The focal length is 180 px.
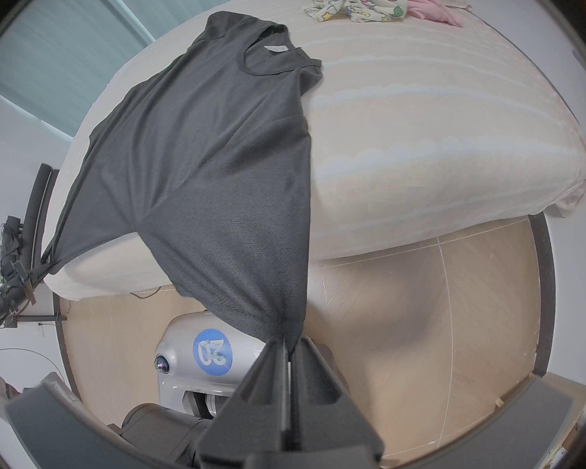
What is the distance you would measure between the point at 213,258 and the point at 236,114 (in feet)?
0.454

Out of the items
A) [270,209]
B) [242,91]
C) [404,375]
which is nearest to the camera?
[270,209]

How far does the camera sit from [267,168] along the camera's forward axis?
0.447 ft

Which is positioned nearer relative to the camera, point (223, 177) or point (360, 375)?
point (223, 177)

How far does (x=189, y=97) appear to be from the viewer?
165 millimetres

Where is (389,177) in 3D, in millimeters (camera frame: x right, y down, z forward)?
(84, -50, 141)

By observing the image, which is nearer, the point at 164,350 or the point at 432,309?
the point at 164,350

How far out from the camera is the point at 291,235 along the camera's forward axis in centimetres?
12.1

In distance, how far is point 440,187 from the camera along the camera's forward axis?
142 mm

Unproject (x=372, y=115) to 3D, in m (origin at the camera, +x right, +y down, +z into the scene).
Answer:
(0.074, -0.110, 0.139)

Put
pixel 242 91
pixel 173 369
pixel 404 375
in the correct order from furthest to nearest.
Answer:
1. pixel 404 375
2. pixel 173 369
3. pixel 242 91

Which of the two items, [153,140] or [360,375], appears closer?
[153,140]

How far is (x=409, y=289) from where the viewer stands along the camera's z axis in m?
0.407

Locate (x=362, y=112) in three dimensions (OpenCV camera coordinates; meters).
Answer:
(0.065, -0.113, 0.141)

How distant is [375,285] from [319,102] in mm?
426

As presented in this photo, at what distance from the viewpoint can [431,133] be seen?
130 millimetres

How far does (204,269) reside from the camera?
0.125 meters

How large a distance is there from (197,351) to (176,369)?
0.270ft

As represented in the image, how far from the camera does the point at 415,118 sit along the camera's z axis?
133 mm

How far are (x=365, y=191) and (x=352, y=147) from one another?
0.127 ft

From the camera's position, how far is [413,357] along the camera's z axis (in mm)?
360

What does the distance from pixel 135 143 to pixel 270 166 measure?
0.211 meters

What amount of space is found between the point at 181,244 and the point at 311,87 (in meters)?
0.201
